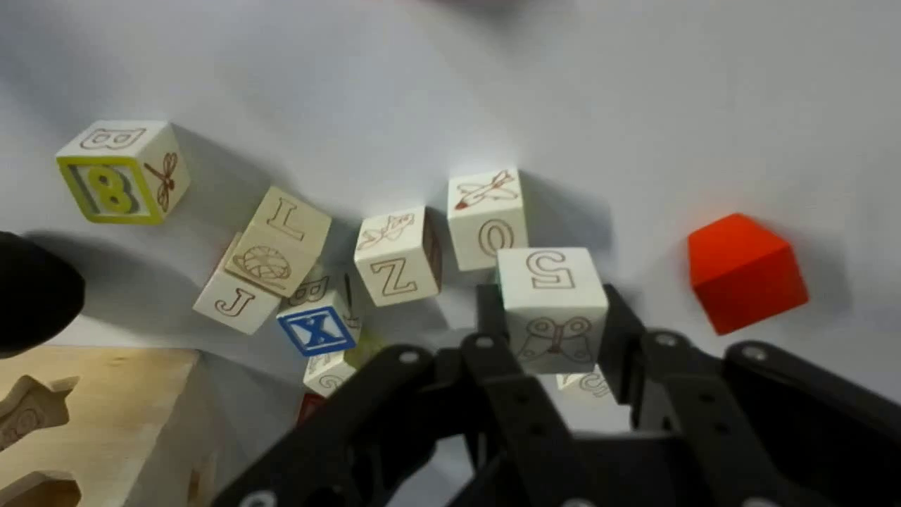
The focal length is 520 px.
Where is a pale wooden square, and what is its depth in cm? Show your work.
Location: (552, 277)
Endpoints: (551, 248), (554, 373)
Apparent size = √((554 - 551)² + (373 - 248)²) = 125 px
True size ≈ 4.1 cm
Distance from the camera = focal length × true size / apparent size = 520 × 4.1 / 125 = 17.1 cm
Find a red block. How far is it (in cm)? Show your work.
Location: (748, 274)
Endpoints: (722, 218), (762, 319)
Apparent size = √((762 - 722)² + (319 - 218)²) = 109 px
True size ≈ 4.9 cm
Distance from the camera = focal length × true size / apparent size = 520 × 4.9 / 109 = 23.4 cm
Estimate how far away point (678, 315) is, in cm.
28.2
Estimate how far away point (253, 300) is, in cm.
23.5
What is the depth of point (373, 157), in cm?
22.3
